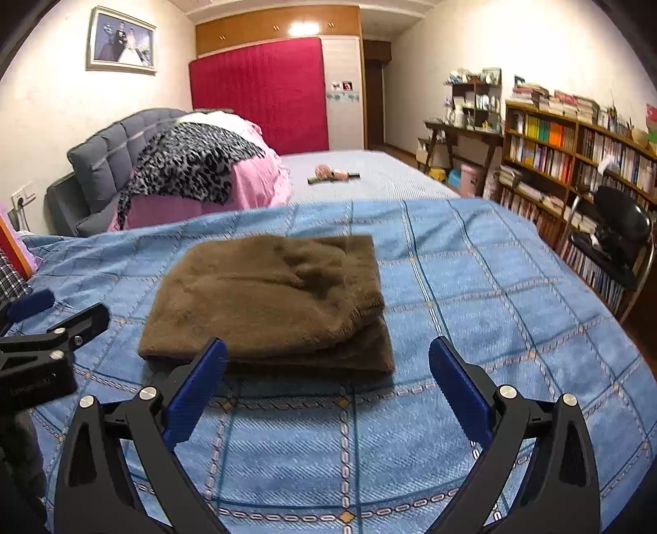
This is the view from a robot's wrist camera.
Measure how much further back point x=437, y=99 is relative to the blue quilt @ x=493, y=288.
a) 2.458 m
b) 1.216 m
c) 1.729 m
d) 0.855 m
Answer:
a) 2.458 m
camera to point x=300, y=198 distance pls
a) 3.936 m
b) 1.282 m
c) 2.247 m
Answer:
b) 1.282 m
please estimate depth for point x=277, y=81
a) 2.572 m
b) 4.880 m
c) 1.355 m
d) 0.714 m
Answer:
a) 2.572 m
Estimate depth: point x=292, y=404.
a) 0.833 m
b) 0.451 m
c) 0.244 m
Answer:
c) 0.244 m
Please tell me whether point x=512, y=400 or point x=350, y=187 is farther from the camera.
a) point x=512, y=400
b) point x=350, y=187
Answer:
b) point x=350, y=187
the depth at point x=204, y=357?
a) 0.022 m
b) 0.097 m
c) 0.205 m
d) 0.046 m
Answer:
b) 0.097 m
